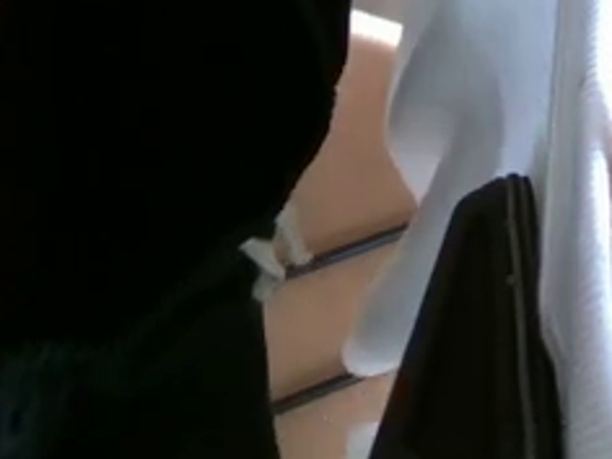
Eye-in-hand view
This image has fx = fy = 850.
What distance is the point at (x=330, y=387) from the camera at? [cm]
113.1 cm

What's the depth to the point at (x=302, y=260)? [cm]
118.6 cm

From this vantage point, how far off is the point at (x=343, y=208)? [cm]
119.9 cm

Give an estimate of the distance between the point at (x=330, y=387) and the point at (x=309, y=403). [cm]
3.4 cm

